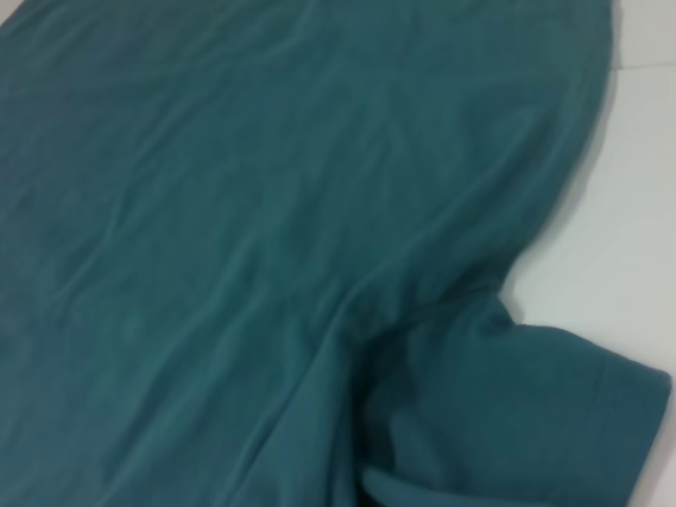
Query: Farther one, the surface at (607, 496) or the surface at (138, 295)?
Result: The surface at (138, 295)
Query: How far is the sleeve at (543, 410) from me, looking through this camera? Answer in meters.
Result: 0.229 m
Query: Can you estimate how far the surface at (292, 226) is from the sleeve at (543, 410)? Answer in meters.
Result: 0.151 m
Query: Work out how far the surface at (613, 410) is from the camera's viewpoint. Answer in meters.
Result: 0.220 m
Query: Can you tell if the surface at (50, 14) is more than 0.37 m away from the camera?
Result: Yes
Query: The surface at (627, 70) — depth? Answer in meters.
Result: 0.336 m
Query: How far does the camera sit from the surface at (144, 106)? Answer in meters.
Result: 0.468 m
